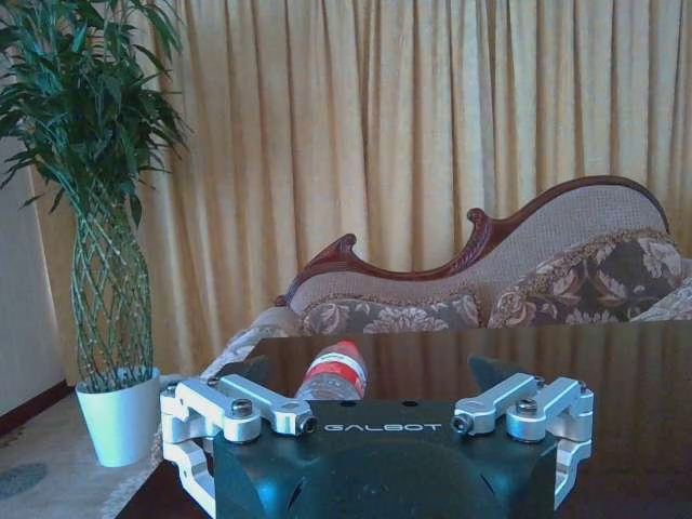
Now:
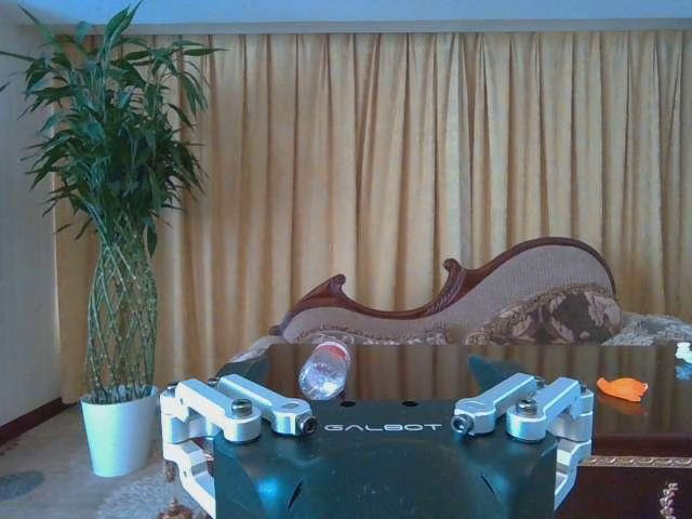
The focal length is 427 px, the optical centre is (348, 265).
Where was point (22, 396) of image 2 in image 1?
[22, 382]
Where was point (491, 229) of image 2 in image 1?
[518, 172]
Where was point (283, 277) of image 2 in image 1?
[288, 239]
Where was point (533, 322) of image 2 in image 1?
[577, 277]
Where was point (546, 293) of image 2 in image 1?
[591, 242]
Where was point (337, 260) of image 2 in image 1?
[346, 217]
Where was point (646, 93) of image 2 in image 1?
out of view
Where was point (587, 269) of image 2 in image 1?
[638, 212]
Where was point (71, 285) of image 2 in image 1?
[61, 263]
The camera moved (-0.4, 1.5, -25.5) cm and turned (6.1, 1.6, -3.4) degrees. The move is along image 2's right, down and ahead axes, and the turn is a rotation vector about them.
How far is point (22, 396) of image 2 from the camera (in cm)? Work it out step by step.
Same point in image 1: (22, 382)
Lens distortion: small
Corrected for the turn = (22, 382) rotated by (-6.1, -1.6, 3.4) degrees = (-17, 414)
Parallax in x = -17 − 22 = -39 px
Pixels from centre = -17 − 348 = -365 px
Depth = (focal length × move right − pixels from centre × move ahead) ÷ parallax = (427 × (-0.4) − (-365) × (-25.5)) ÷ (-39) = (-170.8 − 9307.5) ÷ (-39) = -9478.3 ÷ (-39) = 243.0 cm
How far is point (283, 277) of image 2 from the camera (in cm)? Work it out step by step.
Same point in image 1: (288, 239)
Lens distortion: small
Corrected for the turn = (288, 239) rotated by (-6.1, -1.6, 3.4) degrees = (276, 281)
Parallax in x = 276 − 283 = -7 px, too small to triangulate
Estimated depth ≈ 264.6 cm
